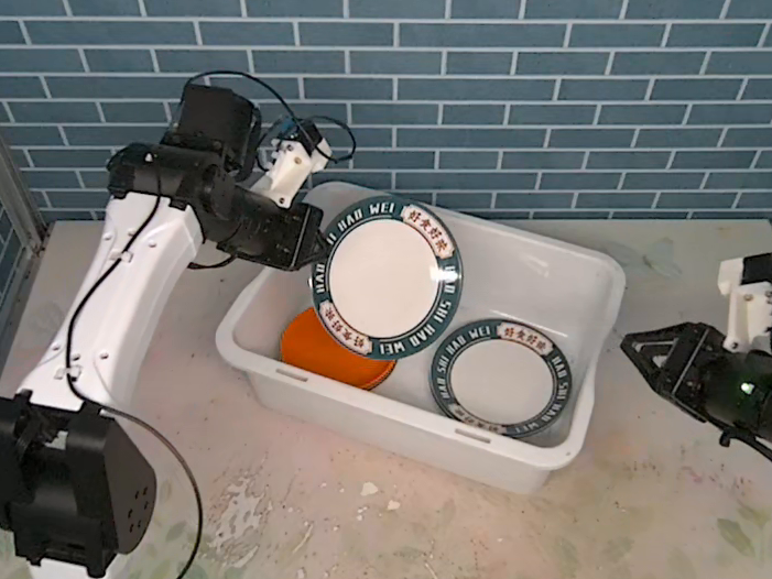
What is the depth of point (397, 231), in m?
0.91
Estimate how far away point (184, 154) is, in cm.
63.4
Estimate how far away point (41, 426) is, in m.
0.55
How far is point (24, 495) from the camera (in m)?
0.54
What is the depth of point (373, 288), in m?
1.15
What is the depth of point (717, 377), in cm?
64.1
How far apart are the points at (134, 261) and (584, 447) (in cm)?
49.5
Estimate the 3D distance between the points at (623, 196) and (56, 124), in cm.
83.6
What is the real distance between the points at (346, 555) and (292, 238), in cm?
37.6
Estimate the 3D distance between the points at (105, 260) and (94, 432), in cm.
13.3
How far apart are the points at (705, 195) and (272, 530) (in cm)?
80.0
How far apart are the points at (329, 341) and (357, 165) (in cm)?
39.8
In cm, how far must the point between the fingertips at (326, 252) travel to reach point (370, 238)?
5.1
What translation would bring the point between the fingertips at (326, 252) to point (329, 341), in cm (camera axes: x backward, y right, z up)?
0.1, 0.4, -9.6
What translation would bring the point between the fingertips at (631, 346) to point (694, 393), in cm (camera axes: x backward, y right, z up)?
9.6, 2.2, -3.3
